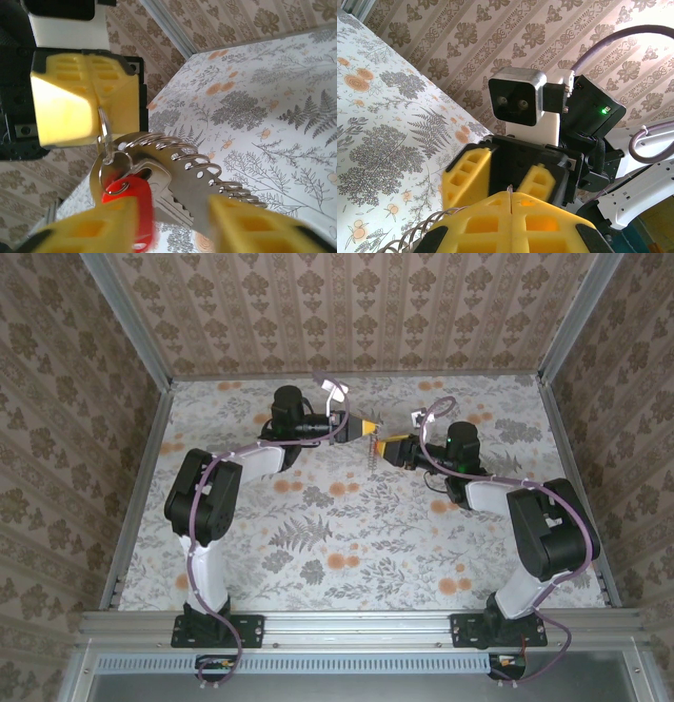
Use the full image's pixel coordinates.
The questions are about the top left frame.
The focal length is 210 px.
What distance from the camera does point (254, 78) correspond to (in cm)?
40.9

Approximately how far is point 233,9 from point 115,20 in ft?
1.272

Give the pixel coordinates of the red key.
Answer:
[144,200]

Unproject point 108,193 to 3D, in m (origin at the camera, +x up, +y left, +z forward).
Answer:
(-0.031, 0.029, 0.095)

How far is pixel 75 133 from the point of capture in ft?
0.282

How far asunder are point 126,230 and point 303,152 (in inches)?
9.78

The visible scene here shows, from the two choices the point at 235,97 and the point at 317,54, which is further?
the point at 235,97

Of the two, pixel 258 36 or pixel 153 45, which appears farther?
pixel 153 45

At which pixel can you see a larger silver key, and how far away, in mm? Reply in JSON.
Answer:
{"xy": [176, 197], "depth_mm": 111}

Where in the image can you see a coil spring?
[184,155]

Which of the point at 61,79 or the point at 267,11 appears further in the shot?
the point at 267,11

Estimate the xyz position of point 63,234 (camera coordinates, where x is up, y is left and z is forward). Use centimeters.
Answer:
(-3.3, 3.2, 6.1)

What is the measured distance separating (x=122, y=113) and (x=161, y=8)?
0.741 meters

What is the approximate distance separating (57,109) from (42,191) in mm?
761

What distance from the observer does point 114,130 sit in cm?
9.2

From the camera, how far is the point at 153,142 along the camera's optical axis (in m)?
0.102

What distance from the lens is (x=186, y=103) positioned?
1.754 feet

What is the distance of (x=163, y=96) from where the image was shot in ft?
2.235

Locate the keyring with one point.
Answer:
(105, 129)

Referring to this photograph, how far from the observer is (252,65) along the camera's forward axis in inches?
17.44

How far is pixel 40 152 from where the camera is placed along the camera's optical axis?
23.1 cm
